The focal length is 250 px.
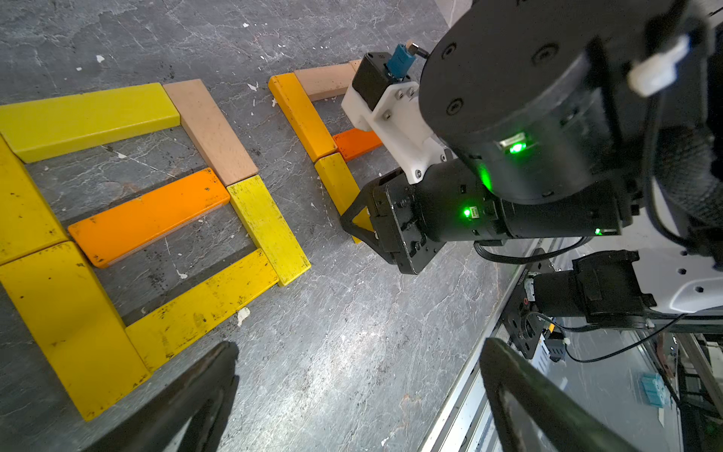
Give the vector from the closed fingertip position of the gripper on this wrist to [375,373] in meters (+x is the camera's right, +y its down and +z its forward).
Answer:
(0.014, 0.089, 0.143)

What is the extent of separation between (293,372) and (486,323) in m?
0.267

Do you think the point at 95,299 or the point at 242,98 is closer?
the point at 95,299

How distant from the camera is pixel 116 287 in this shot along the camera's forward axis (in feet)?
0.534

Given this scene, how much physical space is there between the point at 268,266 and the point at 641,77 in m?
0.214

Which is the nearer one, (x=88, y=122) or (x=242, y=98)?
(x=88, y=122)

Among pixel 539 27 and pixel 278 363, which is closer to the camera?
pixel 539 27

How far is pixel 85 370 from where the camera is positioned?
13.7cm

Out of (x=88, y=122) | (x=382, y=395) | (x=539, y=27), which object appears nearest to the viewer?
(x=539, y=27)

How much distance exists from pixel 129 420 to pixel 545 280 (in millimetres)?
467

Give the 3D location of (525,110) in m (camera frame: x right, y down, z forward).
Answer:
(0.046, -0.028, 0.071)

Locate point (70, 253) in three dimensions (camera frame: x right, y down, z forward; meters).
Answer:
(-0.168, 0.020, 0.146)

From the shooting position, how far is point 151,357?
0.152m

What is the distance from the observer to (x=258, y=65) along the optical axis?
0.883 feet

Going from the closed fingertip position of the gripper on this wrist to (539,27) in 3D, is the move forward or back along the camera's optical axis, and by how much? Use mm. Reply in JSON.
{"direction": "back", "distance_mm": 25}

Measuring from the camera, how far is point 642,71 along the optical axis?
0.231 ft

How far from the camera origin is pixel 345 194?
265 mm

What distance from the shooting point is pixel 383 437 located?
0.739 ft

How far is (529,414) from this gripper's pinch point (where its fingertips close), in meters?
0.053

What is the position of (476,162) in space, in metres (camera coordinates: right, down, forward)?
(0.044, -0.019, 0.095)

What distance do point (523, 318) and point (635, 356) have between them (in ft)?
1.508

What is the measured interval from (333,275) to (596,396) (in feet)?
1.735

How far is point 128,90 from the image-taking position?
0.609ft

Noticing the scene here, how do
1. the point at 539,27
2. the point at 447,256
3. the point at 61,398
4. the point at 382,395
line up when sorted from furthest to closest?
the point at 447,256 → the point at 382,395 → the point at 61,398 → the point at 539,27

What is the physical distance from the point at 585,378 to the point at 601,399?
0.173 feet

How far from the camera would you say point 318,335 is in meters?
0.221

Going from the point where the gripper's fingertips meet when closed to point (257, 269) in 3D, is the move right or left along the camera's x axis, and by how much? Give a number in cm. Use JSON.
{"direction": "left", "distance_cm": 8.0}
